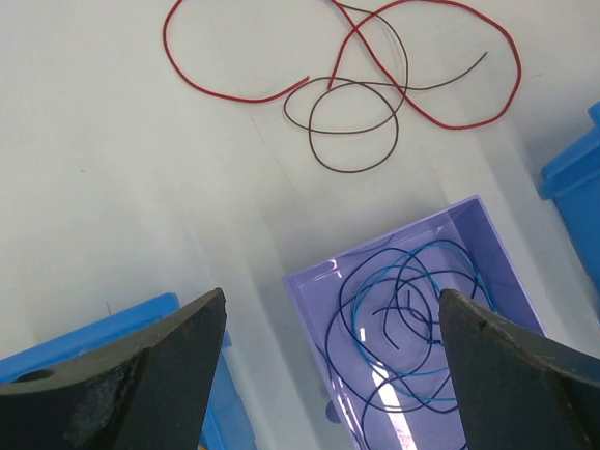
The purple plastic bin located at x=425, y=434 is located 10.2in from the end effector's fingertips.
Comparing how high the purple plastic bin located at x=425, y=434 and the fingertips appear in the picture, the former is lower.
